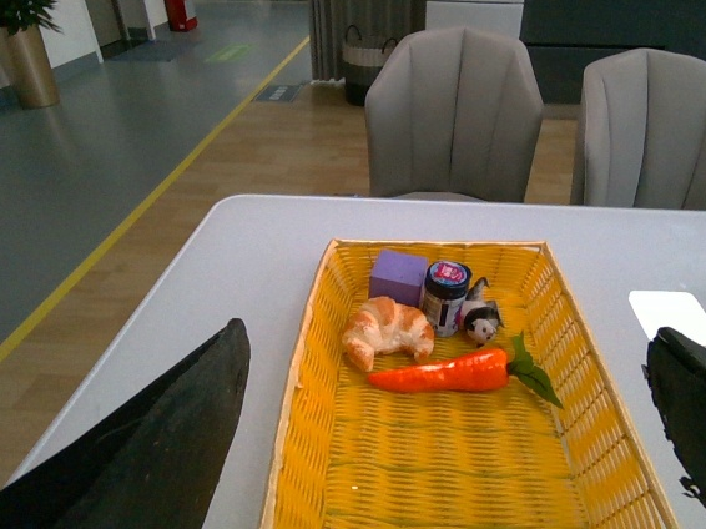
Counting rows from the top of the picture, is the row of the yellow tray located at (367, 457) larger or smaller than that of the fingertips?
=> larger
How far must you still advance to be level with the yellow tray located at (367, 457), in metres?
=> 0.206m
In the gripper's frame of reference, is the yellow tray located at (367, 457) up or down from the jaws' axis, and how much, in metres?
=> down by 0.319m
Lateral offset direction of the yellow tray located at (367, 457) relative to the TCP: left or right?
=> left
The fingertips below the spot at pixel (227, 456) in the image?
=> no
